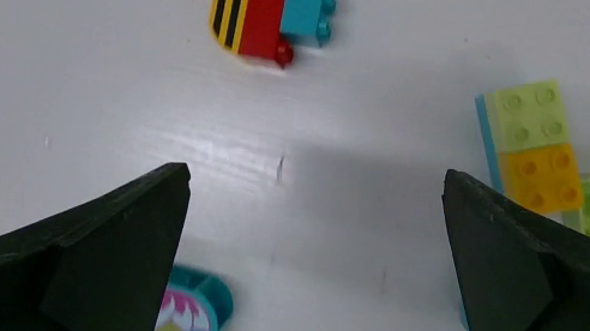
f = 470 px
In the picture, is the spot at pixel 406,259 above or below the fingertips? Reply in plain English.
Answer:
In the picture, the spot at pixel 406,259 is below the fingertips.
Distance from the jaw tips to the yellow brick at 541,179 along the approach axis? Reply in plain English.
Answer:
Roughly 4.1 cm ahead of the tips.
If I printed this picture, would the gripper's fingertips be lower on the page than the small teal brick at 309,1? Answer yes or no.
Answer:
Yes.
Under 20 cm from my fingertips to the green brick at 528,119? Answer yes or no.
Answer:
yes
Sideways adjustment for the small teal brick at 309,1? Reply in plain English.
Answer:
Maybe 0.6 cm to the left.
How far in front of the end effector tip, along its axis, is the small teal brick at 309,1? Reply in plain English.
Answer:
I'd say 11.6 cm.
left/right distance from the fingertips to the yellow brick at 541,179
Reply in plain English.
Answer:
Best guess: 10.5 cm to the right.
